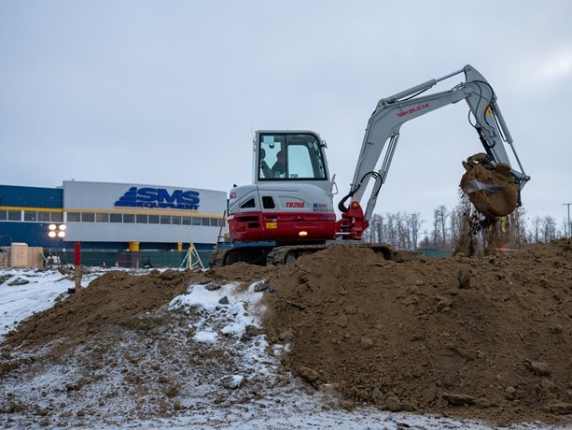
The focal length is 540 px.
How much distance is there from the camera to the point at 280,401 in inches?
241

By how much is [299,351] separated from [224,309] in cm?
144

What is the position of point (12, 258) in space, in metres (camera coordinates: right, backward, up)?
(-16.59, -33.21, -2.63)

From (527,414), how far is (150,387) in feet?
13.9

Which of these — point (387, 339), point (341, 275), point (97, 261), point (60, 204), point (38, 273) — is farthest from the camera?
point (60, 204)

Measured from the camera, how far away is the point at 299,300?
313 inches

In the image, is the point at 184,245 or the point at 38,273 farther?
the point at 184,245

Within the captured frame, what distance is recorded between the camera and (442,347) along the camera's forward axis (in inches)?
260

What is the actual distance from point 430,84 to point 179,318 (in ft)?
25.9

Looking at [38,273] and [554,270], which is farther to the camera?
[38,273]

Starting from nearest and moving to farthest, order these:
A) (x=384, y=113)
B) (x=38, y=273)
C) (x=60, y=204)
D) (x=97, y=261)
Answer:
(x=384, y=113) < (x=38, y=273) < (x=97, y=261) < (x=60, y=204)

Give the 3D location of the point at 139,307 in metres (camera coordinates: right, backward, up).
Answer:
(-2.24, -8.33, -1.41)

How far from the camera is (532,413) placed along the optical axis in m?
5.71

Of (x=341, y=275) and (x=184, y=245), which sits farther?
(x=184, y=245)

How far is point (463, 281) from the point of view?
7506 mm

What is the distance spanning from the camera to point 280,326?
7.57 metres

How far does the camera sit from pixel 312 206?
10.6 metres

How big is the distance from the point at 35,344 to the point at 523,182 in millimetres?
9970

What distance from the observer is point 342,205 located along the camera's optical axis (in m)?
12.0

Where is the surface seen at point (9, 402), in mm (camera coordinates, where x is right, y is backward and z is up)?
(-3104, -6151, -2104)

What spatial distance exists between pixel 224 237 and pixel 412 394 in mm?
7337

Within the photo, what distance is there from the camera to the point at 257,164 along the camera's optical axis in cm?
1079

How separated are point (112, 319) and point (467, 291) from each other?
5085 mm
